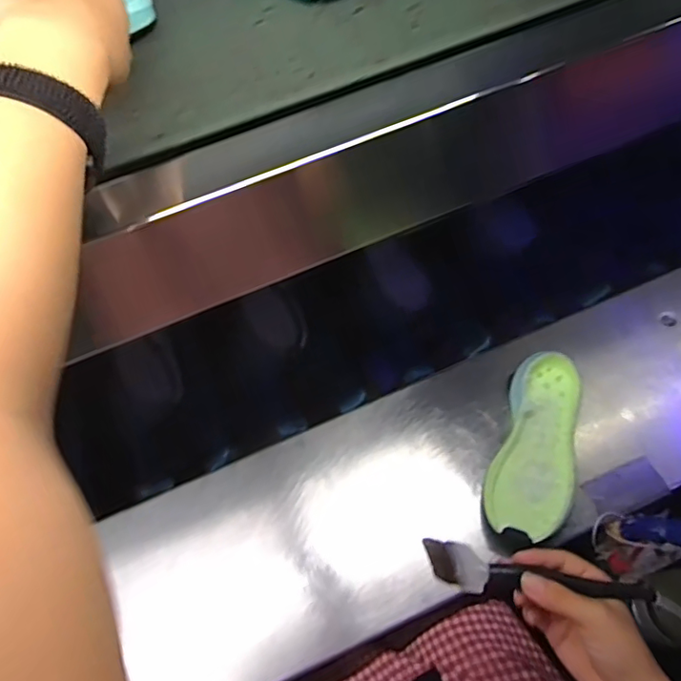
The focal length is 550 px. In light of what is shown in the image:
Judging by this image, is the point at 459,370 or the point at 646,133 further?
the point at 646,133

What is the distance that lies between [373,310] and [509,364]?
0.216m

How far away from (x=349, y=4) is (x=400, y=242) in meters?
0.412

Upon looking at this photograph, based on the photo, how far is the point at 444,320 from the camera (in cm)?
79.5

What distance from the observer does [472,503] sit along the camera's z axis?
0.634m

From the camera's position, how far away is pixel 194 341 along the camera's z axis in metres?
0.773

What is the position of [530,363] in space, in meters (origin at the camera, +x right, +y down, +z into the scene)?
(0.230, 0.028, 0.662)

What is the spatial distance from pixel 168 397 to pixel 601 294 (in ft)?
2.102

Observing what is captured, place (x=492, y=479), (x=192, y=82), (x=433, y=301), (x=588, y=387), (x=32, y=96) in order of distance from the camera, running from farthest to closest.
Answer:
(x=433, y=301) → (x=588, y=387) → (x=492, y=479) → (x=192, y=82) → (x=32, y=96)

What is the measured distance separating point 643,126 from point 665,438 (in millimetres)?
495

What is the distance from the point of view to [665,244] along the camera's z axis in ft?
2.719

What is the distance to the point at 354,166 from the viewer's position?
0.735 m

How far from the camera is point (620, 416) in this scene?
65.7 centimetres

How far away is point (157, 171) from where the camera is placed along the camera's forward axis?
1.259 ft

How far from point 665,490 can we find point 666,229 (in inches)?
16.62

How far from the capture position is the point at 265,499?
2.135ft

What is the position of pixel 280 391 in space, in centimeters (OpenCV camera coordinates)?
(-8.4, 7.2, 77.5)

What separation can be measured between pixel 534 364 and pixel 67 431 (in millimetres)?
570

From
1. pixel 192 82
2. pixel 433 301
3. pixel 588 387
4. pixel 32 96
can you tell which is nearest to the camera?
pixel 32 96

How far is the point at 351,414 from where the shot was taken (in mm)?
690

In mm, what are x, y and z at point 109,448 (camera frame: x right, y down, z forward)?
(-294, 138, 696)

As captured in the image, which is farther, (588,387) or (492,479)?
(588,387)

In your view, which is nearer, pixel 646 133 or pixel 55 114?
pixel 55 114
